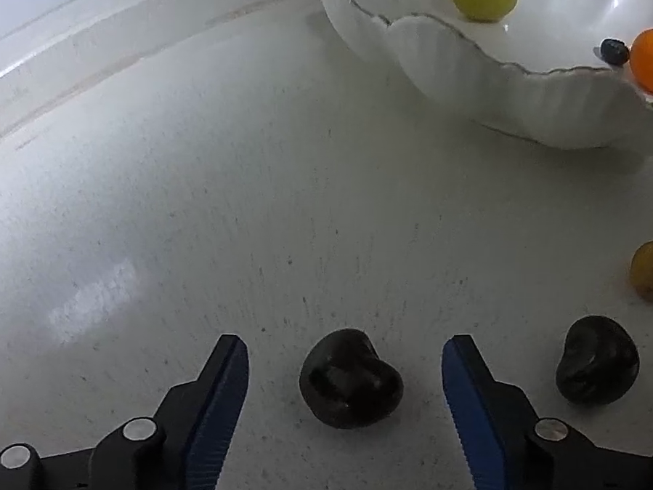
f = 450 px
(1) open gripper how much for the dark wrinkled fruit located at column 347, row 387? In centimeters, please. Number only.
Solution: 2.4
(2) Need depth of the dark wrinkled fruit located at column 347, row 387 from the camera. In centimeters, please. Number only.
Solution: 11.4
